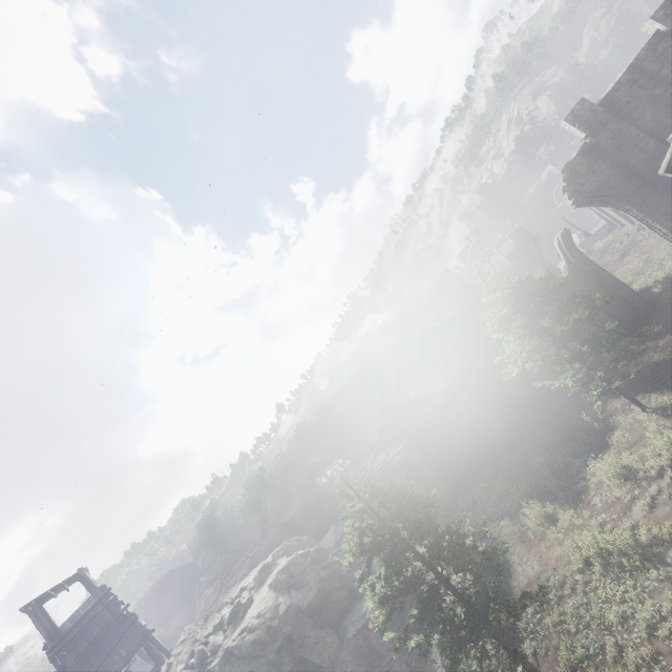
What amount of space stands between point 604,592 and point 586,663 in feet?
6.61

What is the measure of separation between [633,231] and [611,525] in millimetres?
32537

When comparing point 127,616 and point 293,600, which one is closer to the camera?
point 293,600

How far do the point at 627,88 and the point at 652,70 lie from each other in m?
1.11

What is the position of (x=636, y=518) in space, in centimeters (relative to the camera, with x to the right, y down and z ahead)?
(1014, 614, 1132)

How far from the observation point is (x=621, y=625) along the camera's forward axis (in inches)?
366

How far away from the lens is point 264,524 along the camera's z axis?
40031mm

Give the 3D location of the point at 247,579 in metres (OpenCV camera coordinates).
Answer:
(-6.35, 17.41, 24.06)

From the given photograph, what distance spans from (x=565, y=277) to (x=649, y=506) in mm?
14408

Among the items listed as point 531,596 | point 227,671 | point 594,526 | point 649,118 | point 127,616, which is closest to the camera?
point 531,596

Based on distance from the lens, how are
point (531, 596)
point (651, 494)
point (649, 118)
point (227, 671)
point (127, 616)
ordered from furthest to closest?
point (127, 616)
point (649, 118)
point (227, 671)
point (651, 494)
point (531, 596)

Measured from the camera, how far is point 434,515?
9562 millimetres

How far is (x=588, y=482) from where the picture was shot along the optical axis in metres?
14.1

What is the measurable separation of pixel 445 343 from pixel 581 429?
1680 centimetres

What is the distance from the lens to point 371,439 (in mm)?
58562

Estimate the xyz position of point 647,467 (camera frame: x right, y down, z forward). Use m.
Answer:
(11.55, 4.89, 12.46)

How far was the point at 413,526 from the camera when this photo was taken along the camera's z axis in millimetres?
10594

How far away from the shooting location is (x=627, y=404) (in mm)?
15836

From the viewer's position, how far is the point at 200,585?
137 feet

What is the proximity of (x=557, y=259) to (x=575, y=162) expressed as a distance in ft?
173

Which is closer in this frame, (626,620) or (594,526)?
(626,620)

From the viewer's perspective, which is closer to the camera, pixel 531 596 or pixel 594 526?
pixel 531 596

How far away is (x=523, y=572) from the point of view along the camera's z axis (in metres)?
13.4
